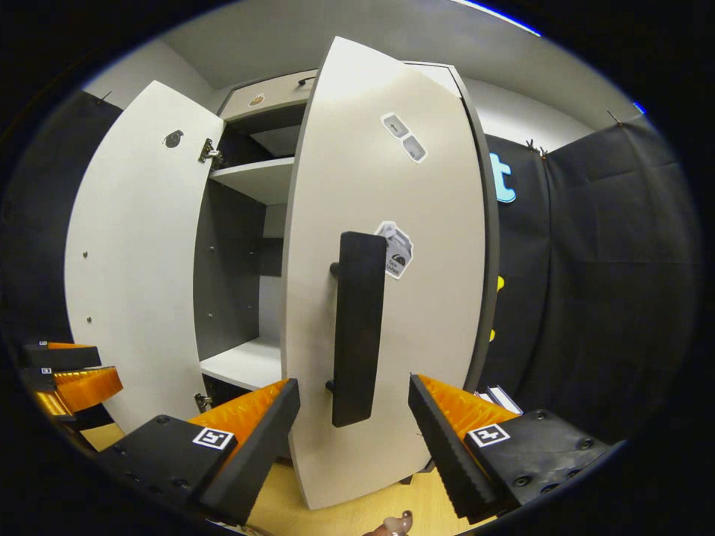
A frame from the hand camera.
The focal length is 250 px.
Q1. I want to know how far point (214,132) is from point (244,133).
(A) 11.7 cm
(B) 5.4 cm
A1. A

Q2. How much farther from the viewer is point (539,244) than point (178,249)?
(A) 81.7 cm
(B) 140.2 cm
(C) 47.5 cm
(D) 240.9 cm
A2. C

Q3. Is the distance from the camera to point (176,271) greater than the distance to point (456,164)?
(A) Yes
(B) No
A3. A

